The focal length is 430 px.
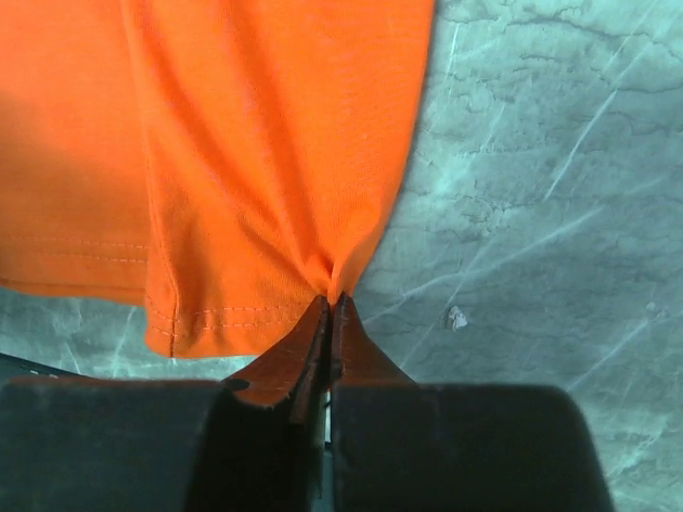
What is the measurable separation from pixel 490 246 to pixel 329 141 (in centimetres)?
5.9

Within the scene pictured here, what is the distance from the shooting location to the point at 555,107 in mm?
111

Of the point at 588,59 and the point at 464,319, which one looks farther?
the point at 464,319

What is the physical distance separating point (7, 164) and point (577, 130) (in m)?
0.193

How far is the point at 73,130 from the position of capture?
14.8 cm

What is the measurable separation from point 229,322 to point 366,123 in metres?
0.086

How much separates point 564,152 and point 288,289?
3.74 inches

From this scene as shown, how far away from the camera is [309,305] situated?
137 millimetres

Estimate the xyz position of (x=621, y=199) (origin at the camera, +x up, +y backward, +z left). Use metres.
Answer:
(0.016, -0.116, -0.078)

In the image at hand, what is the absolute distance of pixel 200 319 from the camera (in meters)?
0.157

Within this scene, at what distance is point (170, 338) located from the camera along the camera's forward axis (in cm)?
15.7

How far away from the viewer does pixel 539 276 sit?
0.131m

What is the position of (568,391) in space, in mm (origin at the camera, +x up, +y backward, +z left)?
(-46, -144, -78)

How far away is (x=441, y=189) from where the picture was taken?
127 mm

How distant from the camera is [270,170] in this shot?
0.131m

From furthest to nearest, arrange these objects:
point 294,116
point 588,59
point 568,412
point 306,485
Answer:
point 294,116 > point 588,59 > point 306,485 > point 568,412

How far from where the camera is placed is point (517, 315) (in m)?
0.138

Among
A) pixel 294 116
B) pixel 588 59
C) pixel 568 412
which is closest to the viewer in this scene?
pixel 568 412

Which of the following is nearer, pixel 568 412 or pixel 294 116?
pixel 568 412

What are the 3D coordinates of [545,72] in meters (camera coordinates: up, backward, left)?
(0.048, -0.109, -0.053)

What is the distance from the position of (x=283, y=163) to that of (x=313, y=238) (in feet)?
0.084

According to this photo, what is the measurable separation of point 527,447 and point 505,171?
104mm

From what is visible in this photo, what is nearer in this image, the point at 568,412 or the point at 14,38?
the point at 568,412
